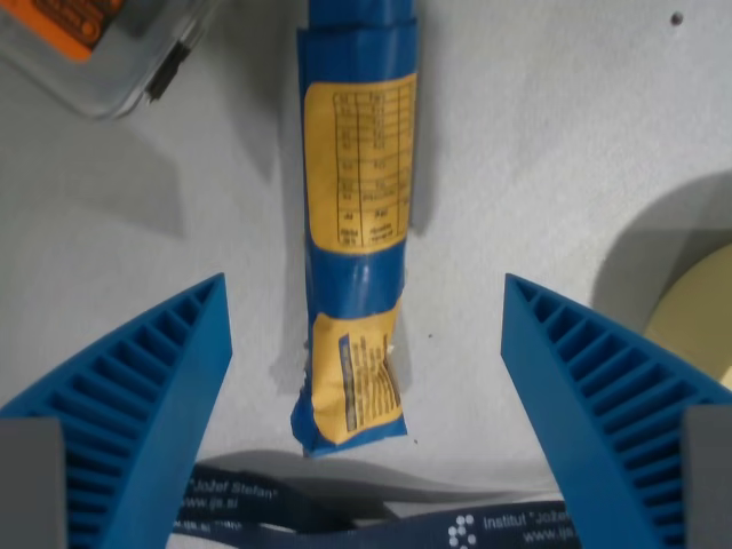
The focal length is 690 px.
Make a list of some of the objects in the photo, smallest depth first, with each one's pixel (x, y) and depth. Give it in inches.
blue yellow plastic packet: [358, 58]; 7.1 in
clear plastic case: [100, 69]; 7.5 in
pale yellow round object: [693, 320]; 9.0 in
dark blue lanyard: [240, 510]; 10.4 in

